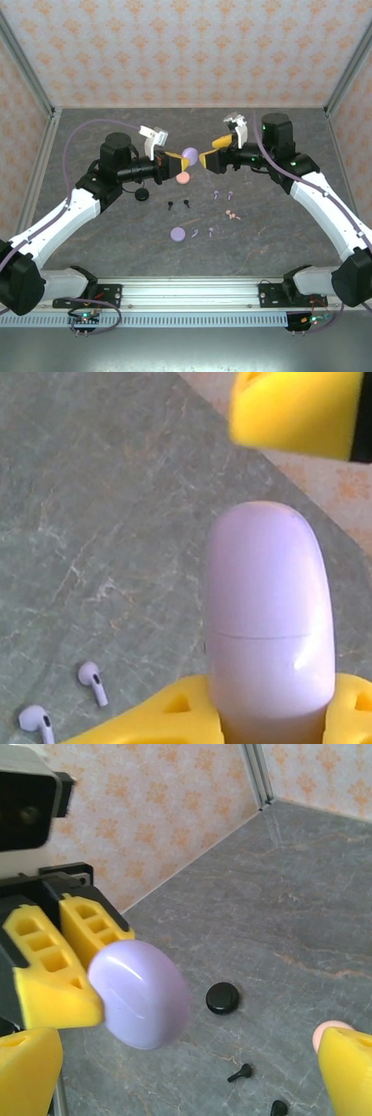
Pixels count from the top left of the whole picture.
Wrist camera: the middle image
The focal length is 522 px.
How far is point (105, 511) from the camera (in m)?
0.491
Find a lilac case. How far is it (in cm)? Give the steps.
Position in the image: (269, 608)
Opposite edges: (205, 641), (333, 635)
Span in pixels = √((333 - 205)² + (641 - 635)²) = 128 px
Real span ≈ 1.9 cm
Depth = focal length × real span / span in pixels = 522 × 1.9 / 128 = 7.7 cm
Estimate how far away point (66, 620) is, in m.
0.398
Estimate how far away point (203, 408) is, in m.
0.718
